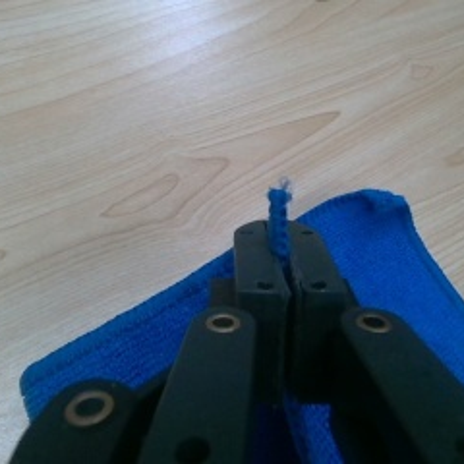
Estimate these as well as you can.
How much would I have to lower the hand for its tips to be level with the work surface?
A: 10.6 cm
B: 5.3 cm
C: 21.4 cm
B: 5.3 cm

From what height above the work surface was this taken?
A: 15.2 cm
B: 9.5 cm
A: 15.2 cm

